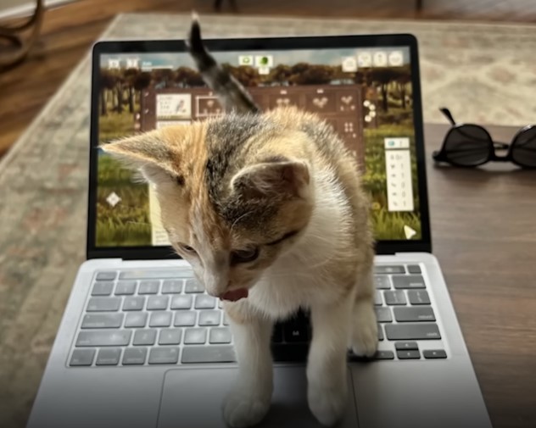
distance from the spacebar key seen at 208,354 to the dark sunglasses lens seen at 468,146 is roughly 33.8 cm
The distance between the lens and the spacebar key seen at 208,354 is 76.6 cm.
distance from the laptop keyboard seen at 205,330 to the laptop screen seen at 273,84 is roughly 23.6 cm
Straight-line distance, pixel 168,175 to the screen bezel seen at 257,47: 24.7 cm.
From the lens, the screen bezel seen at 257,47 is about 86.6 cm away.
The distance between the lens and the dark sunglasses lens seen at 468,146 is 92.9 cm.
